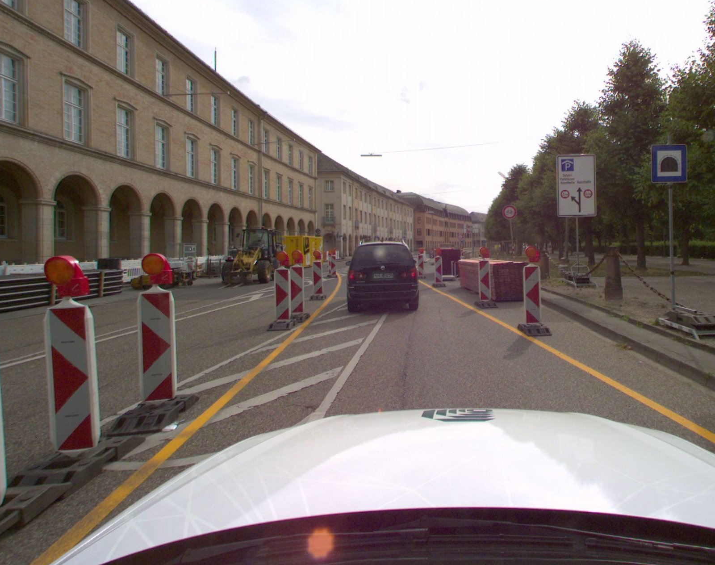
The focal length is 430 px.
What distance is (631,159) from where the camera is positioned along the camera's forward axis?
61.7ft

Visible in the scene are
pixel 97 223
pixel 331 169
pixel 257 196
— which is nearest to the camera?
pixel 97 223

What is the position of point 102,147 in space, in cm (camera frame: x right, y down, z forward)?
(-1151, -635, 2280)

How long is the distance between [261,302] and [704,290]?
12607mm

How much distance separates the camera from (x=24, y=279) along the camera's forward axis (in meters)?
14.6

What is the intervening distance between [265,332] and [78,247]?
21632 millimetres

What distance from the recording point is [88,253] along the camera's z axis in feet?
88.4

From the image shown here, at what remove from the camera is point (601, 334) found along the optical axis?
6.74 metres

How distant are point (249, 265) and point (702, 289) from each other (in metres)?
18.4

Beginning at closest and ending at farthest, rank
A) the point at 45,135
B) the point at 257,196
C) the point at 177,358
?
the point at 177,358 → the point at 45,135 → the point at 257,196

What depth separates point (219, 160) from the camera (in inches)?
1336

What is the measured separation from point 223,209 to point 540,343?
3132cm

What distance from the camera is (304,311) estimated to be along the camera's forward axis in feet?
34.0

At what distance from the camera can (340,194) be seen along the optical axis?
67814mm

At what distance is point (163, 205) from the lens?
32.5 meters

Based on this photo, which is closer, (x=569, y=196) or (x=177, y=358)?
(x=177, y=358)

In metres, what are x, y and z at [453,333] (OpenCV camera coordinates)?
(1.71, 0.89, 7.55)

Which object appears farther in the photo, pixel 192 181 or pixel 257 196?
pixel 257 196

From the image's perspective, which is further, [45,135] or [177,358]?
[45,135]

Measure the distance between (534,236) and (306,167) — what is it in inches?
1086

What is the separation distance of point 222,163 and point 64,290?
20.3 metres

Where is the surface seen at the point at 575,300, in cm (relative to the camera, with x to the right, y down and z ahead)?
(532, 48, 983)

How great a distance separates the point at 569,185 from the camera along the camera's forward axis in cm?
1284
